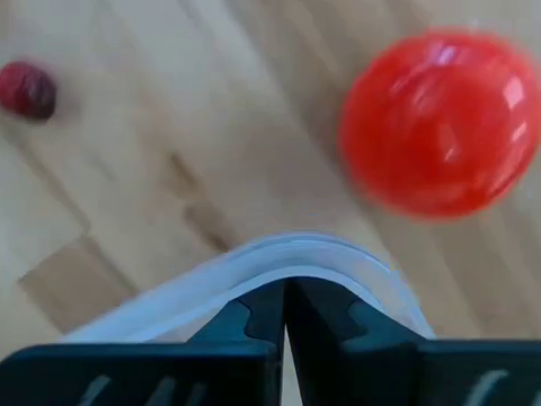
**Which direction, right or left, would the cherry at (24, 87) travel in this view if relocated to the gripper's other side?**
right

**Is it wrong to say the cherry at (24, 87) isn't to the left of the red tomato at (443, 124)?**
yes

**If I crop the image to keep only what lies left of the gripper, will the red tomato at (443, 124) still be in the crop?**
no

